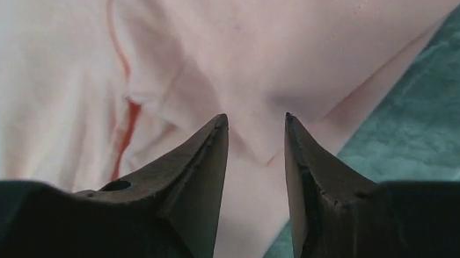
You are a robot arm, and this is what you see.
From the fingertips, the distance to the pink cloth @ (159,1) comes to 3.3 inches.
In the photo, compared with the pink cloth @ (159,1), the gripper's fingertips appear lower.
